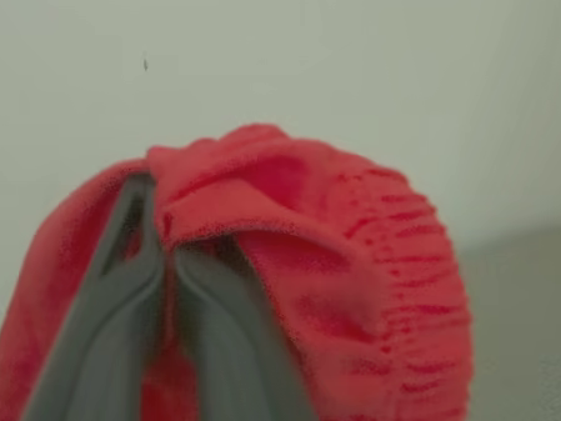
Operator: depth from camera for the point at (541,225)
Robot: Approximately 76.1cm
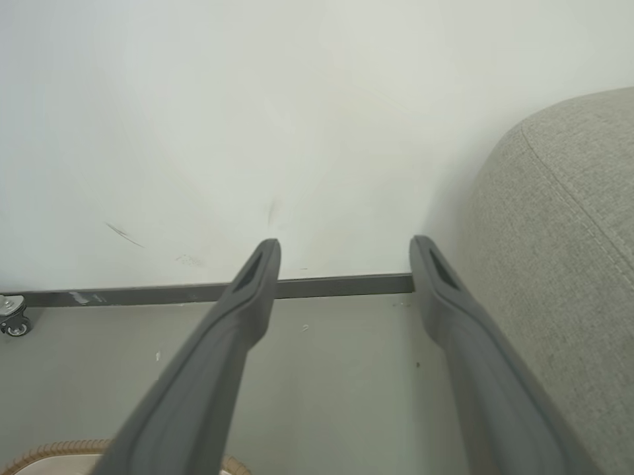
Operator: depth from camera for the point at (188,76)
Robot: Approximately 34.5cm
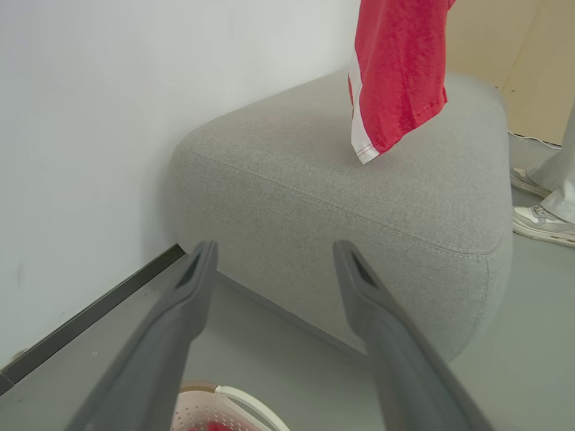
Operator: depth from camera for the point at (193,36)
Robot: Approximately 50.7cm
